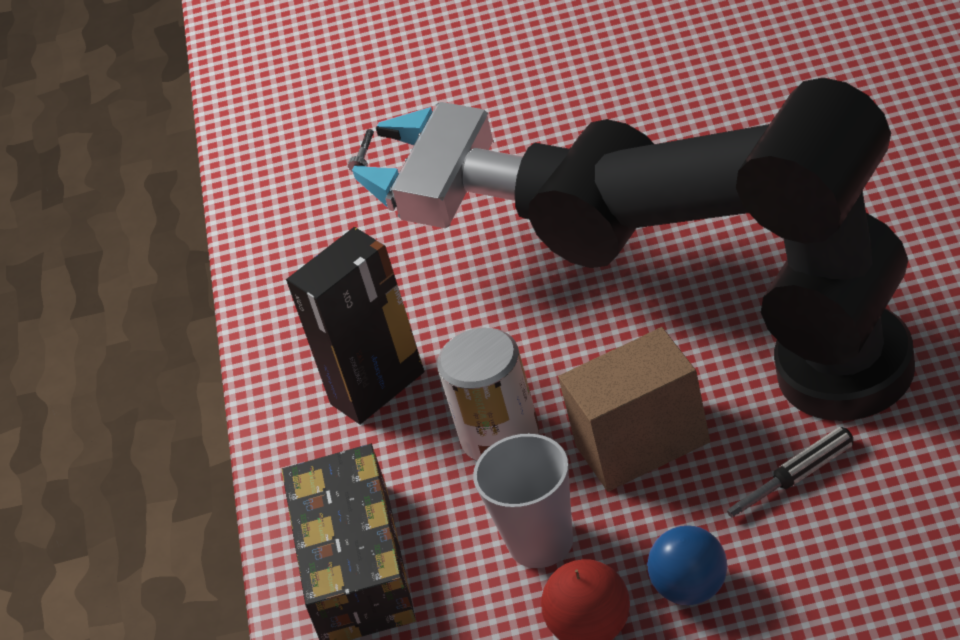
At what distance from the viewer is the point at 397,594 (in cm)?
200.7

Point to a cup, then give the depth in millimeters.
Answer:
(520, 483), 2061 millimeters

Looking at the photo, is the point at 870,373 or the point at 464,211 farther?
the point at 464,211

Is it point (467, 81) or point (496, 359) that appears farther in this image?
point (467, 81)

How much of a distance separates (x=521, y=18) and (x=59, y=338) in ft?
4.565

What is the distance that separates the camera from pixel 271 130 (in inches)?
100.64

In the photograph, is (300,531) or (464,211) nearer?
(300,531)

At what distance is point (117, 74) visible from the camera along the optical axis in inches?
165.87

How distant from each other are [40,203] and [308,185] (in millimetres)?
1621

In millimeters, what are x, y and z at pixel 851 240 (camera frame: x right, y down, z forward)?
(313, -67, 1988)

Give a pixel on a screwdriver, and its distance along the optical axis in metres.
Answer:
(799, 467), 2.048 metres

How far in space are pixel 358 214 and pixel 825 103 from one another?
0.641m

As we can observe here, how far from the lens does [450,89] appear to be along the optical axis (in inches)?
100.19

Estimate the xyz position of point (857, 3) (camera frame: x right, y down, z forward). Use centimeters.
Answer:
(40.2, -33.7, 251.1)

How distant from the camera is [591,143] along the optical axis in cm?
217.4

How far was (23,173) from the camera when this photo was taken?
4065 mm

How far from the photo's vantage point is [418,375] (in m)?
2.243

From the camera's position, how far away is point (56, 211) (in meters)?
3.973

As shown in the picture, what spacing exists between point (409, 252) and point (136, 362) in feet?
4.543
